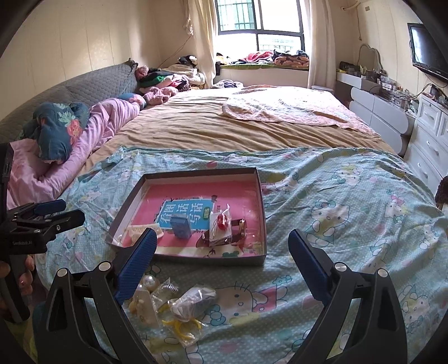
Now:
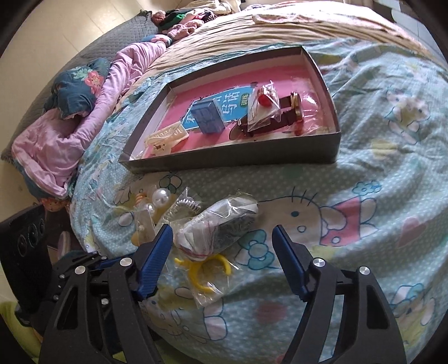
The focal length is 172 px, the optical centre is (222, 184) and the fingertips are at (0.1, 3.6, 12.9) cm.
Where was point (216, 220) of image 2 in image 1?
[194, 301]
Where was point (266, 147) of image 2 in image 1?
[220, 260]
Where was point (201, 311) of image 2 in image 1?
[184, 350]
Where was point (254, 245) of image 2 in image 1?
[213, 313]
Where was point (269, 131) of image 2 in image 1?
[222, 245]
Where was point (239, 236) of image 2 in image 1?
[205, 308]
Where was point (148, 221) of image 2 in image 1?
[147, 298]
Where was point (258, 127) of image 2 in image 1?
[216, 244]
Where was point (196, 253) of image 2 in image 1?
[184, 317]
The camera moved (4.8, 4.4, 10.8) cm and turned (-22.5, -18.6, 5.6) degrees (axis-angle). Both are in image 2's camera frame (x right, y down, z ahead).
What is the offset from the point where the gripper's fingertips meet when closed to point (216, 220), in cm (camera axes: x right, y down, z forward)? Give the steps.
Match in image 1: (194, 301)
Lens distortion: too large to triangulate
Depth ≈ 12.9 cm
Right of the camera = (x − centre x) × depth ÷ focal length = (216 − 222) × 12.9 ÷ 172 = -0.5 cm
Down from the camera = (y − centre y) × depth ÷ focal length = (220 − 184) × 12.9 ÷ 172 = 2.7 cm
From the fingertips = (right, down, depth) − fingertips = (-0.5, 2.7, 12.9) − (0.1, 3.6, 12.9) = (-0.6, -0.9, 0.0) cm
Between the fingers? yes
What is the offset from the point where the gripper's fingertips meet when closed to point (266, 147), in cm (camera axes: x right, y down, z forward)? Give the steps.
Match in image 1: (220, 260)
Lens distortion: too large to triangulate
Depth ≈ 14.6 cm
Right of the camera ≈ 3.9 cm
Down from the camera ≈ -3.2 cm
From the fingertips = (right, down, depth) − fingertips = (3.9, -3.2, 14.6) − (0.1, 3.6, 12.9) = (3.8, -6.8, 1.7) cm
Between the fingers? no
